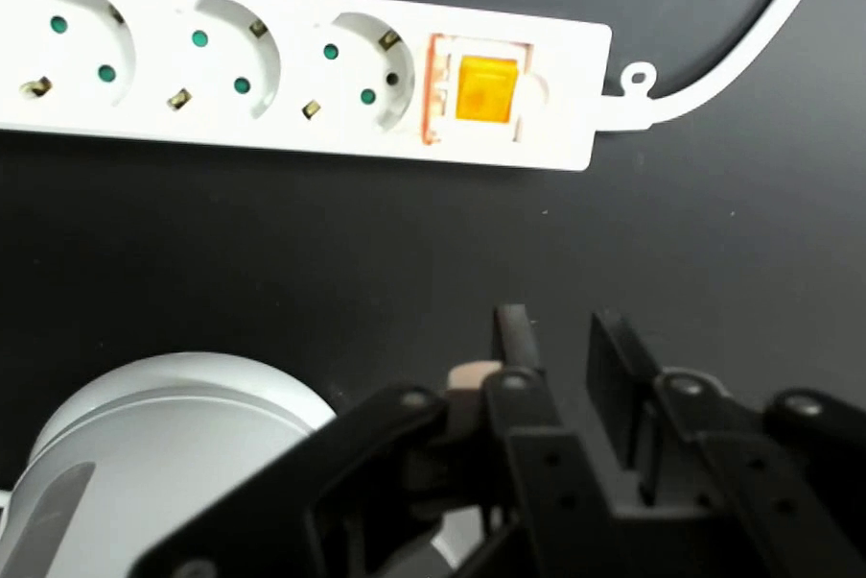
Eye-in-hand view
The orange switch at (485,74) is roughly 1.9 cm across.
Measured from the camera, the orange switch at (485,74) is 23.6 cm away.
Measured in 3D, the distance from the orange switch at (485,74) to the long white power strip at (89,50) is 12.5 cm.
